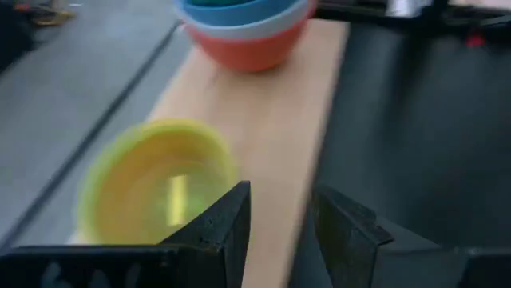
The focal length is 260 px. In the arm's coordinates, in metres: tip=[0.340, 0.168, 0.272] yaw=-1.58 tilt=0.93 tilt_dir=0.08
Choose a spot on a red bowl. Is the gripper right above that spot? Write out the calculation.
Red bowl: pixel (245, 55)
Where the gripper would land: (288, 252)
Gap right in the image ≈ -0.031 m
Gap up in the image ≈ 0.182 m
Image right, in the arm's axes = (cos(yaw), sin(yaw)) = (cos(-1.58), sin(-1.58)) = (-0.009, -1.000)
Image up, in the arm's axes = (-sin(yaw), cos(yaw)) = (1.000, -0.009)
Move = gap right × image right + gap up × image up = -0.031 × (-0.009, -1.000) + 0.182 × (1.000, -0.009) = (0.182, 0.029) m
Goal = tip + move = (0.340, 0.168) + (0.182, 0.029) = (0.522, 0.197) m
Distance to move = √(0.182² + 0.029²) = 0.184 m
Lined up (within 0.02 m)? 0.184 ≥ 0.02, so no
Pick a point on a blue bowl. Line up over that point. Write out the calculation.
Blue bowl: pixel (240, 14)
Where the gripper would land: (288, 252)
Gap right in the image ≈ -0.028 m
Gap up in the image ≈ 0.176 m
Image right, in the arm's axes = (cos(yaw), sin(yaw)) = (cos(-1.58), sin(-1.58)) = (-0.009, -1.000)
Image up, in the arm's axes = (-sin(yaw), cos(yaw)) = (1.000, -0.009)
Move = gap right × image right + gap up × image up = -0.028 × (-0.009, -1.000) + 0.176 × (1.000, -0.009) = (0.176, 0.026) m
Goal = tip + move = (0.340, 0.168) + (0.176, 0.026) = (0.516, 0.194) m
Distance to move = √(0.176² + 0.026²) = 0.178 m
Lined up already (within 0.02 m)? 0.178 ≥ 0.02, so no
